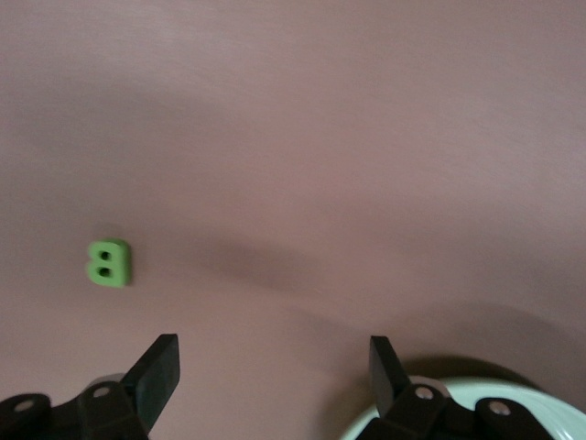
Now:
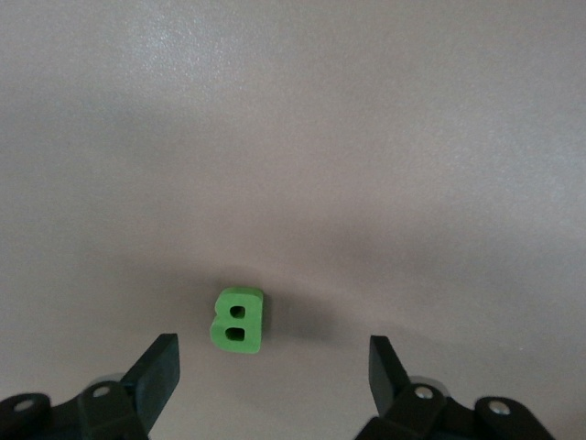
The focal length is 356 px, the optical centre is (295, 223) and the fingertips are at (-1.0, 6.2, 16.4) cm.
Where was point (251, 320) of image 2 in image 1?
[116, 262]
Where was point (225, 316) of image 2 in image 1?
[96, 258]
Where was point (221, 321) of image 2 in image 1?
[93, 261]
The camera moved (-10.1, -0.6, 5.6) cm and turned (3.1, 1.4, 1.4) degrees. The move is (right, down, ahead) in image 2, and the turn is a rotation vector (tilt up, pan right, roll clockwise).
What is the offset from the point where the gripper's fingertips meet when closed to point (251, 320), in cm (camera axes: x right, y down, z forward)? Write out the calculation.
Match in image 1: (116, 262)
Lens distortion: small
With the camera's turn undone = (116, 262) rotated by (-3.1, -1.4, -1.4) degrees = (105, 287)
Disparity in x = 105 − 251 = -146 px
Pixels from centre = 105 − 295 = -190 px
Depth = (focal length × move right − pixels from centre × move ahead) / disparity = (356 × (-10.1) − (-190) × 5.6) / (-146) = (-3595.6 − (-1064)) / (-146) = -2531.6 / (-146) = 17.3 cm
Right of the camera = (x − centre x) × depth / focal length = (251 − 295) × 17.3 / 356 = -2.1 cm
Down from the camera = (y − centre y) × depth / focal length = (320 − 223) × 17.3 / 356 = 4.7 cm
Offset = (right, down, depth) − fingertips = (-2.1, 4.7, 17.3) − (-1.0, 6.2, 16.4) = (-1.1, -1.5, 0.9) cm
Would closing now pinch that exact spot? maybe
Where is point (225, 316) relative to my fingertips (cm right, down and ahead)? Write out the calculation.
Match in image 1: (96, 258)
Lens distortion: small
With the camera's turn undone = (96, 258) rotated by (-3.1, -1.4, -1.4) degrees = (84, 283)
Disparity in x = 84 − 225 = -141 px
Pixels from centre = 84 − 295 = -211 px
Depth = (focal length × move right − pixels from centre × move ahead) / disparity = (356 × (-10.1) − (-211) × 5.6) / (-141) = (-3595.6 − (-1181.6)) / (-141) = -2414 / (-141) = 17.1 cm
Right of the camera = (x − centre x) × depth / focal length = (225 − 295) × 17.1 / 356 = -3.4 cm
Down from the camera = (y − centre y) × depth / focal length = (316 − 223) × 17.1 / 356 = 4.5 cm
Offset = (right, down, depth) − fingertips = (-3.4, 4.5, 17.1) − (-1.0, 6.2, 16.4) = (-2.4, -1.7, 0.7) cm
Would closing now pinch that exact spot? maybe
